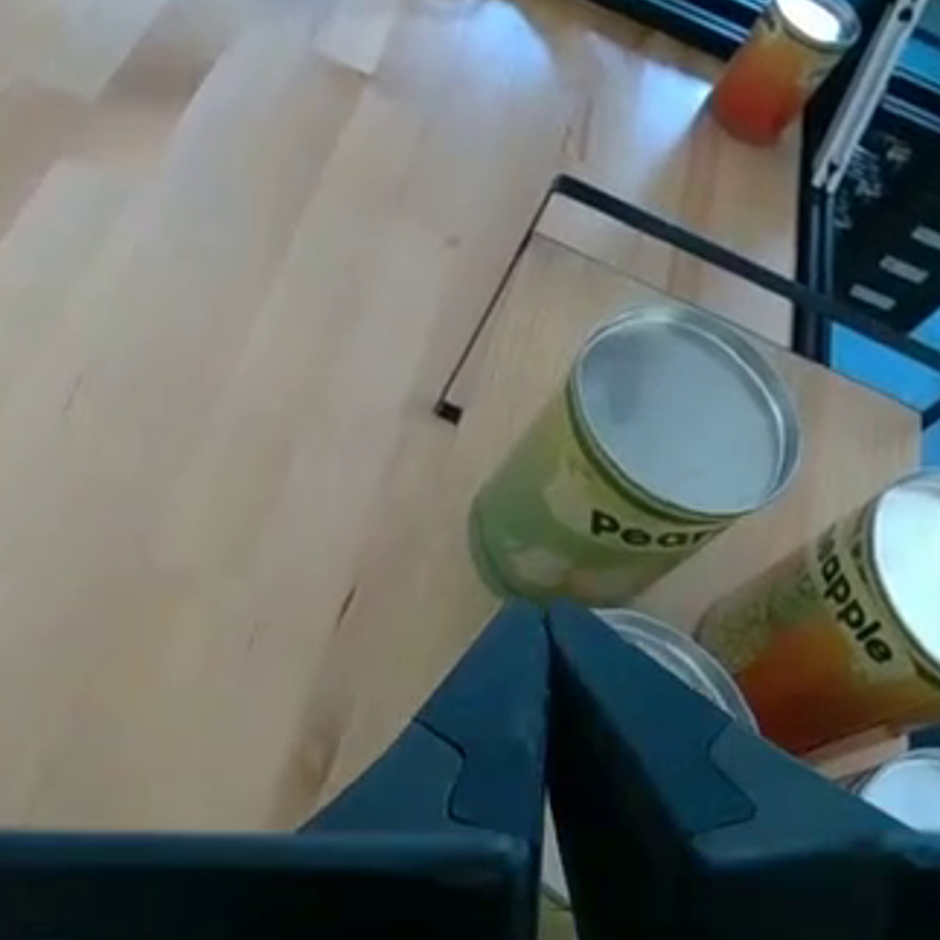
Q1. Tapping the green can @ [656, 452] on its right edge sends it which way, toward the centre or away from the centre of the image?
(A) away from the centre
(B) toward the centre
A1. (B) toward the centre

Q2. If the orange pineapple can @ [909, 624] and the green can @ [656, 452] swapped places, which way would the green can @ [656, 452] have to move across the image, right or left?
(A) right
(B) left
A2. (A) right

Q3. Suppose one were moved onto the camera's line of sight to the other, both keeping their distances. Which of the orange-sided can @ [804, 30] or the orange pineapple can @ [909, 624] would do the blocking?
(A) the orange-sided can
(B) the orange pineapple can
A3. (B) the orange pineapple can

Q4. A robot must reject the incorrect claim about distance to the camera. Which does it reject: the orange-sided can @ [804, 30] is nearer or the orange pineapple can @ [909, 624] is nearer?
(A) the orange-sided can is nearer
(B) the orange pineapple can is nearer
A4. (A) the orange-sided can is nearer

